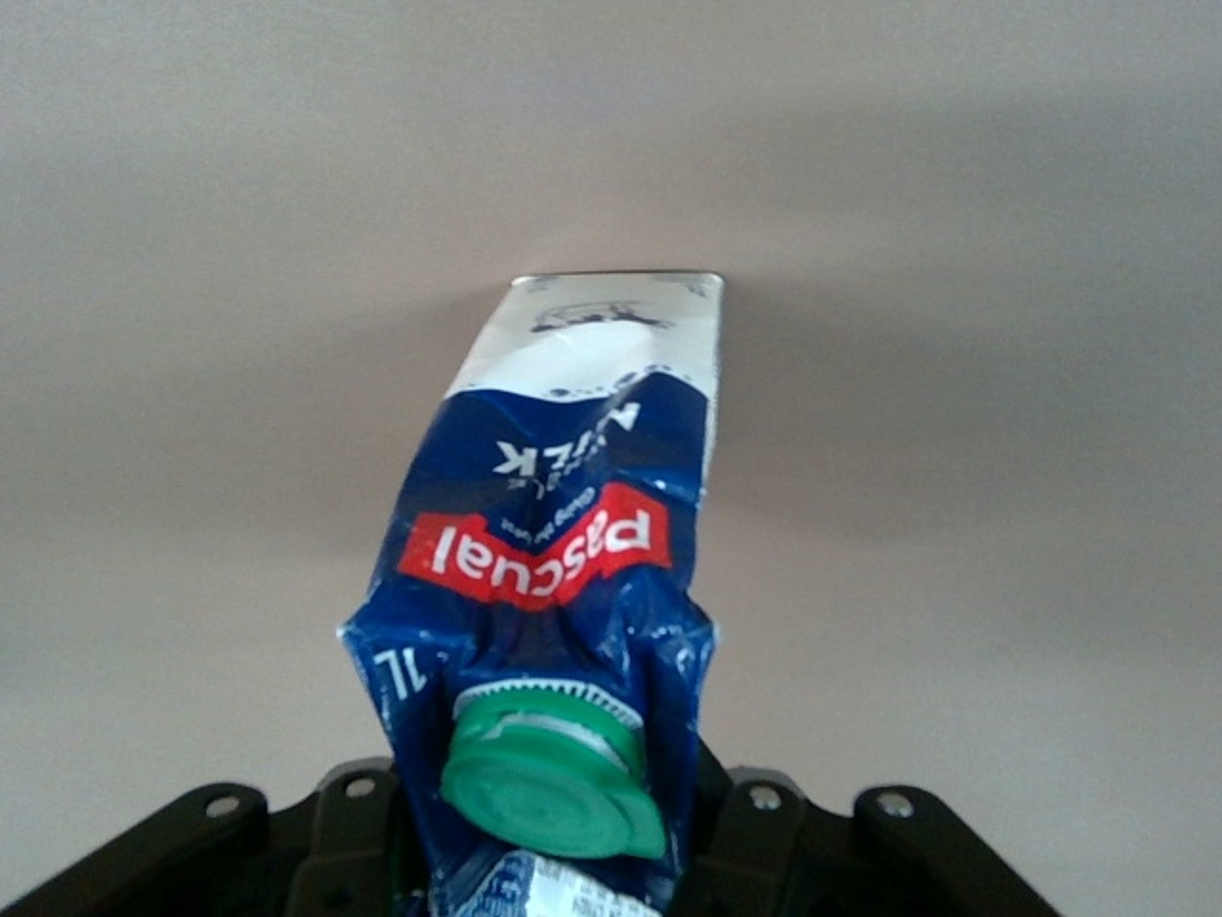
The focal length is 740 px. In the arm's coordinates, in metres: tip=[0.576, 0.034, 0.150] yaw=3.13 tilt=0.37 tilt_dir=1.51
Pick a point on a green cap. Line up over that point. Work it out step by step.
Green cap: at (548, 776)
Spot straight below the gripper: (591, 438)
Error right in the image ≈ 0.002 m
Error up in the image ≈ 0.044 m, after correcting for the viewing angle (in raw pixels, the point is below the landing spot)
Image right, in the arm's axes = (cos(yaw), sin(yaw)) = (cos(3.13), sin(3.13)) = (-1.000, 0.012)
Image up, in the arm's axes = (-sin(yaw), cos(yaw)) = (-0.012, -1.000)
Move = error right × image right + error up × image up = 0.002 × (-1.000, 0.012) + 0.044 × (-0.012, -1.000) = (-0.003, -0.044) m
Goal = tip + move = (0.576, 0.034) + (-0.003, -0.044) = (0.573, -0.010) m
Distance to move = √((-0.003)² + (-0.044)²) = 0.044 m
Lined up to begin with (within 0.02 m)? 0.044 ≥ 0.02, so no
